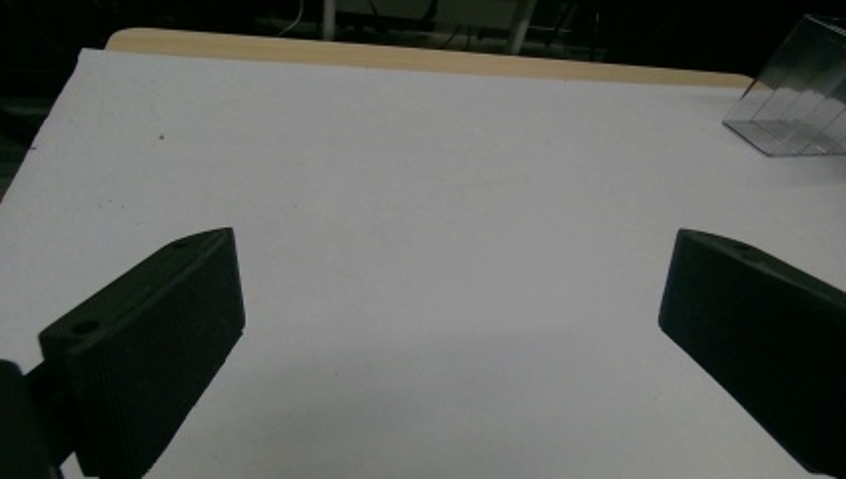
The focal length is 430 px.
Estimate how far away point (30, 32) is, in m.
1.13
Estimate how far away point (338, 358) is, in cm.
17.6
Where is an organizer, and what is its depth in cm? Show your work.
Location: (793, 110)
Edges: (784, 42), (784, 154)
Span in pixels = 154 - 42 = 112 px
Actual span ≈ 9.7 cm
Depth = focal length · actual span / span in pixels = 430 · 9.7 / 112 = 37.2 cm
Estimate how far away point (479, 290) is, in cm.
21.6
